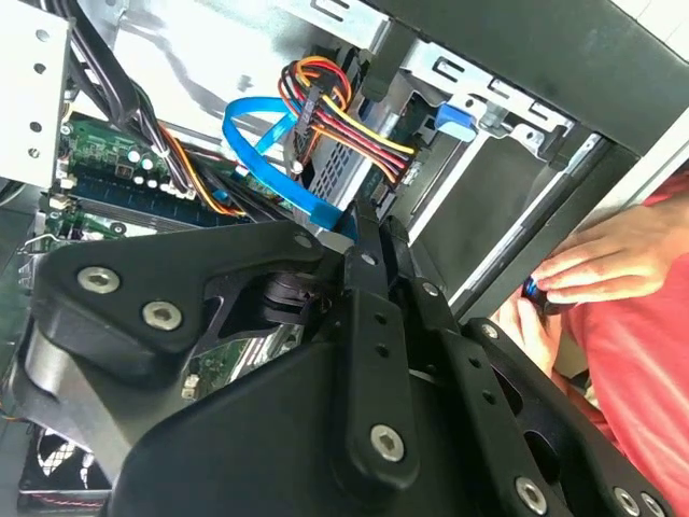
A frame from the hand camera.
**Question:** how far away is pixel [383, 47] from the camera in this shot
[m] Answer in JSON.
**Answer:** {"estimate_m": 0.142}

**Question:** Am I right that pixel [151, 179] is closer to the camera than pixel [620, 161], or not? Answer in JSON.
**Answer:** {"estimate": false}

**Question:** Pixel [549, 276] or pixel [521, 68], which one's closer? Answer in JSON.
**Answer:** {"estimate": "pixel [521, 68]"}

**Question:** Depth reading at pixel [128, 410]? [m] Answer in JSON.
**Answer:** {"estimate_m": 0.067}

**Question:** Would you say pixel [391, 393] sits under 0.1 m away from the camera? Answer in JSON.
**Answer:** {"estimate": true}

